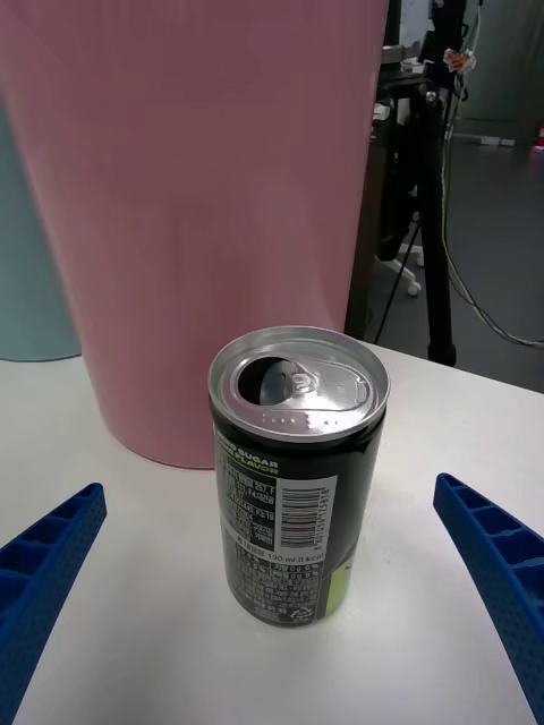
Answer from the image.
Can you tell how much farther the camera is from the spot at [185, 442] than from the spot at [388, 583]?
3.6cm

Compute the depth difference, the spot at [401, 314] minus the aluminum can located at [297, 471].
194.9cm

What distance separates the pink bin located at [193, 216] from the camera?
15.1cm

